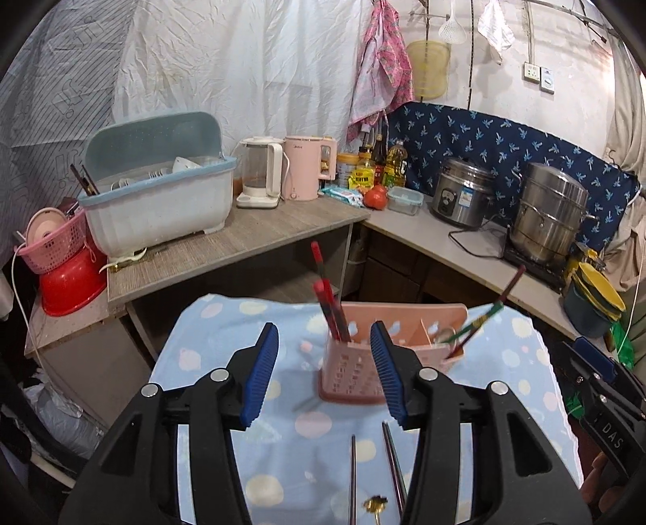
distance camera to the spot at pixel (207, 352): 361 mm
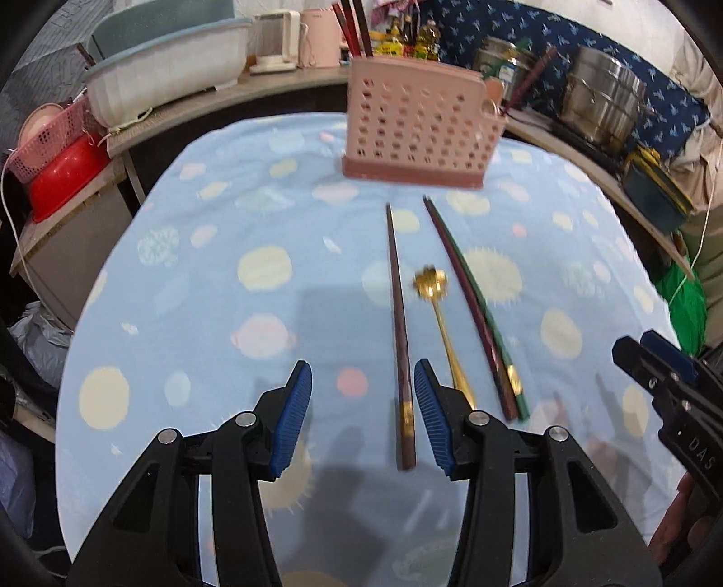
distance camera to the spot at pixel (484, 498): 44 mm
